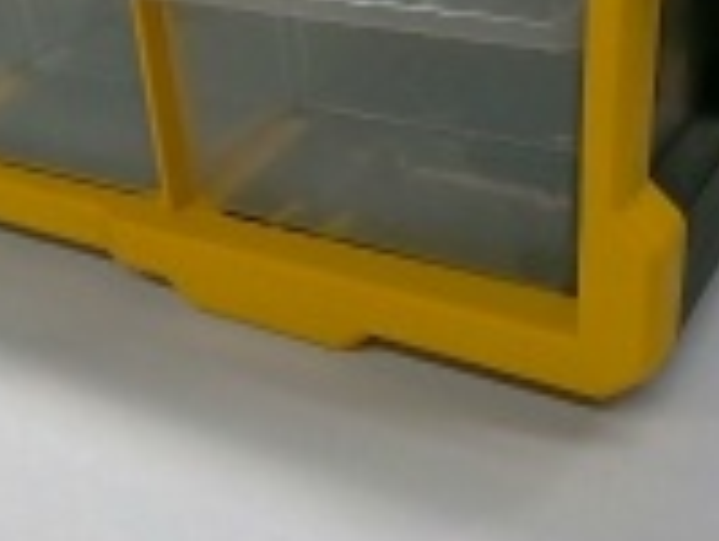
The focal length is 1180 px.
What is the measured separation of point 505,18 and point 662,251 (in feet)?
0.19

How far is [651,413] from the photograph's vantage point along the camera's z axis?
0.923 feet

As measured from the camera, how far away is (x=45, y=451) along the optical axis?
0.28 metres

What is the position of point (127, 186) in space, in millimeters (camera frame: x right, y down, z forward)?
(-68, -25, 338)

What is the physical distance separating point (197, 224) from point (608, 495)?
130mm

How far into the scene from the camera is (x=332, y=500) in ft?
0.86

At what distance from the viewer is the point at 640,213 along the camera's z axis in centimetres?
25.2

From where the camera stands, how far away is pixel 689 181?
0.27m

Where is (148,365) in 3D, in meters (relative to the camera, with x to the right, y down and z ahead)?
(-0.056, 0.025, 0.308)

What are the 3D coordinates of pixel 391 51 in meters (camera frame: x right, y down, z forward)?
(0.006, -0.050, 0.273)

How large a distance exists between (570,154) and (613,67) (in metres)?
0.03

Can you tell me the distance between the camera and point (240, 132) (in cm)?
30.9

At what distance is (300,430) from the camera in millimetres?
284

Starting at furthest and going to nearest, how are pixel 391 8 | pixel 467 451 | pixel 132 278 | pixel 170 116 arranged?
pixel 132 278
pixel 170 116
pixel 467 451
pixel 391 8

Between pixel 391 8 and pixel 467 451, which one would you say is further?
pixel 467 451

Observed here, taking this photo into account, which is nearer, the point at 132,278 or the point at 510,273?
the point at 510,273

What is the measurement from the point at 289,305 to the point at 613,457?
8.8cm

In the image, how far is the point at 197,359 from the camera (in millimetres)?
310

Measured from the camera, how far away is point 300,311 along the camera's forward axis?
307 mm

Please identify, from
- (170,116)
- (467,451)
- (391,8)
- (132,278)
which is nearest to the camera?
(391,8)

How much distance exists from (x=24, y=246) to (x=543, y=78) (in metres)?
0.18

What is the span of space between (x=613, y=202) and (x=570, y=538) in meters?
0.07
